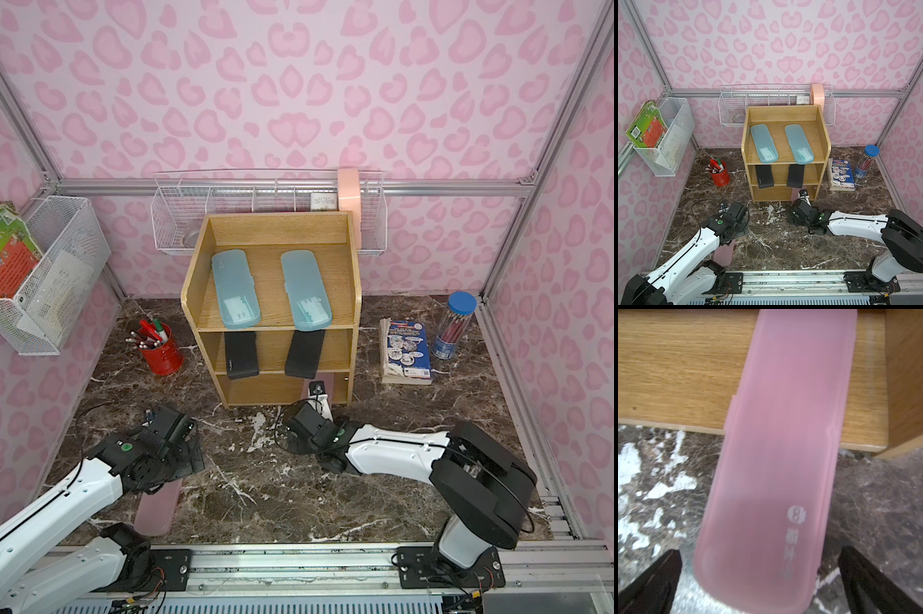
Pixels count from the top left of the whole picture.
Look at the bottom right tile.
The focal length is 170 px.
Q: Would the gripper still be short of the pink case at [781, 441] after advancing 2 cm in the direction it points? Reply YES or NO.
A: YES
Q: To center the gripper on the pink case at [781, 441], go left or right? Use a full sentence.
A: The lateral correction needed for the pink case at [781, 441] is to the right.
